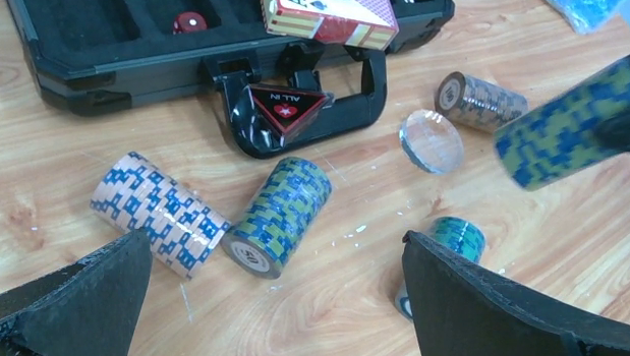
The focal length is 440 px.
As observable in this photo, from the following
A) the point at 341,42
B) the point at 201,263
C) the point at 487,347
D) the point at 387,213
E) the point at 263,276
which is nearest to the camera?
the point at 487,347

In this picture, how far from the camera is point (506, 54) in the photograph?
0.49m

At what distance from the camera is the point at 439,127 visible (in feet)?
1.26

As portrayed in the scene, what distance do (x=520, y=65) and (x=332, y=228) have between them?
32.4 cm

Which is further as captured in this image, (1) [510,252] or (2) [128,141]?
(1) [510,252]

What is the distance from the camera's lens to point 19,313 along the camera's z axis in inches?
2.86

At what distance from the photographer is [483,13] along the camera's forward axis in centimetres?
51.2

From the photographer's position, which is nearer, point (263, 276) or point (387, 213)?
point (263, 276)

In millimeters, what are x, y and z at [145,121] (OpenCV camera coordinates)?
(-111, -37, 280)

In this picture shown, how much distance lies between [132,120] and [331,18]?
143mm

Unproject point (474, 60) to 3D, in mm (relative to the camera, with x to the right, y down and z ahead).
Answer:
(161, -119, 463)

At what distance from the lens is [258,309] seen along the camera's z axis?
10.19 inches

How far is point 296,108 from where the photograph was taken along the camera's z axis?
0.29 meters

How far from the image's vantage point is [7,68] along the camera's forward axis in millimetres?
256

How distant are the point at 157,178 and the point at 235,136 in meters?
0.07

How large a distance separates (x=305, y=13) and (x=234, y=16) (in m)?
0.04

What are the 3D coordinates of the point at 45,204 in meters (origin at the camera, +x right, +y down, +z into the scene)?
(-0.150, 0.015, 0.233)

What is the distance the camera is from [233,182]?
288mm

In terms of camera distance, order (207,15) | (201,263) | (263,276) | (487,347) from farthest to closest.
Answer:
(207,15)
(263,276)
(201,263)
(487,347)

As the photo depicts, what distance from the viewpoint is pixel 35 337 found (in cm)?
7.3

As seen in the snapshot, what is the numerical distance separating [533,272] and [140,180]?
31.3cm

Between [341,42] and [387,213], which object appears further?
[387,213]
